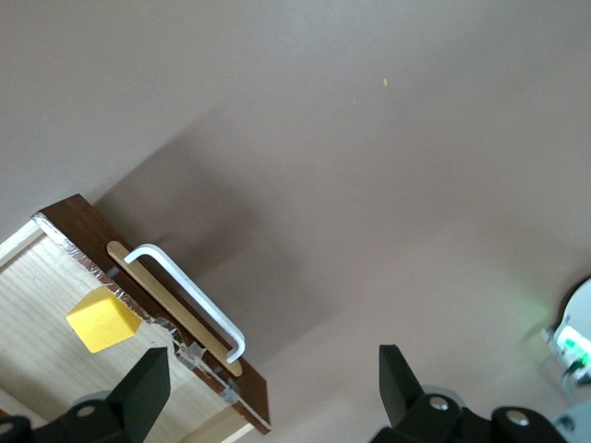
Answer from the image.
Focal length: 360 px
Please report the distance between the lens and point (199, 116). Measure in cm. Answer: 45
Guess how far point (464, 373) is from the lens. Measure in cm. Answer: 62
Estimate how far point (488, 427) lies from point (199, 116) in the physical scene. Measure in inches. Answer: 17
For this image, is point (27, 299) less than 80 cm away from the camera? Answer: Yep
